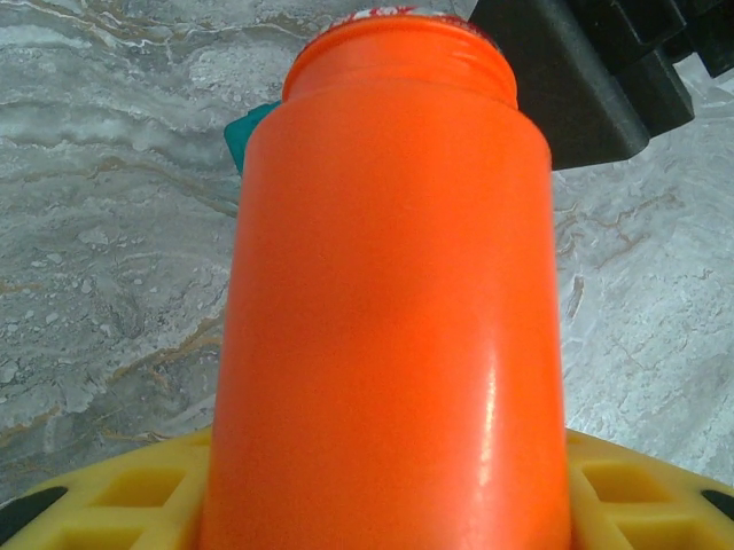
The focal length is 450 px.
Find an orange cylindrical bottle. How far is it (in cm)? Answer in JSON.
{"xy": [388, 418], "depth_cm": 5.2}
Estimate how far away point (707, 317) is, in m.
0.243
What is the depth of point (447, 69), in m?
0.067
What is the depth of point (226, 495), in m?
0.056
